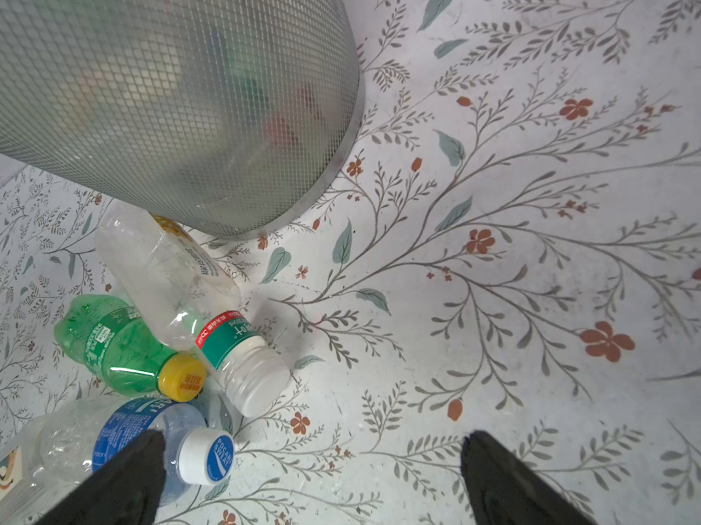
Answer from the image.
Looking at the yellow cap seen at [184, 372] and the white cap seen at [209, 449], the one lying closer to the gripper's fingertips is the white cap.
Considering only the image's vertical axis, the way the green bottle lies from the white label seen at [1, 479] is up.
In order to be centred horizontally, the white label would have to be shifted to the right.
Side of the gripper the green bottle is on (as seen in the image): left
